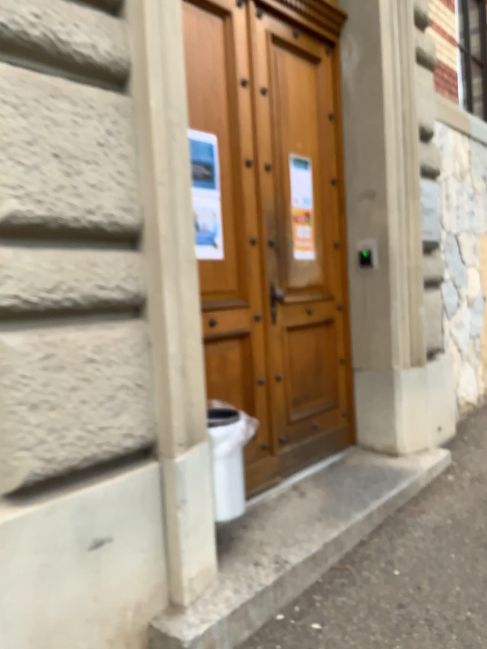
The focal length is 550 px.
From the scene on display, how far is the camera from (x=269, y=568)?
2197 mm

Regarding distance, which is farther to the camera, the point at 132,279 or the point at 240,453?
the point at 240,453

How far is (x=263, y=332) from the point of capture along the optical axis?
3.01 meters

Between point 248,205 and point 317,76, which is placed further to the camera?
point 317,76

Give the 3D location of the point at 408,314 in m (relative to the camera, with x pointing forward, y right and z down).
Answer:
(3.48, 1.05, -0.02)

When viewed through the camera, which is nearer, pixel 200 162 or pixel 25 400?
pixel 25 400

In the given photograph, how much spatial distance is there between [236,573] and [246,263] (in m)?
1.49

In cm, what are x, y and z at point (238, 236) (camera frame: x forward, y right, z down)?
(286, -2, -43)

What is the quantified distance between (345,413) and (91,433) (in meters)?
2.21

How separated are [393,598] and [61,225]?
1.91m

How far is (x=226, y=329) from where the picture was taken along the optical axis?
2.78 meters

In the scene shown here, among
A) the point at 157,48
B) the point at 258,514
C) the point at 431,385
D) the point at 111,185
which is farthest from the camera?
the point at 431,385

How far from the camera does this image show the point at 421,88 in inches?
152

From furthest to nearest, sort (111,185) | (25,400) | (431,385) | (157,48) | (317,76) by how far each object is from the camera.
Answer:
1. (431,385)
2. (317,76)
3. (157,48)
4. (111,185)
5. (25,400)

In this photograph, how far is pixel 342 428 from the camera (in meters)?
3.59

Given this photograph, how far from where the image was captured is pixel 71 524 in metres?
1.68

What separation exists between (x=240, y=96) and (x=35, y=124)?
5.00ft

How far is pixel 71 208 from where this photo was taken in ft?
5.54

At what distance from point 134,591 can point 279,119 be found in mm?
2511

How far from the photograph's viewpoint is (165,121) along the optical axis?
1949 mm

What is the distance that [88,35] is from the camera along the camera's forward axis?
1.76 meters

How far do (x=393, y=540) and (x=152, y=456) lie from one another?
1.42 m

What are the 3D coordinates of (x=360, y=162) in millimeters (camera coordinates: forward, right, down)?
(3480, 747, -985)
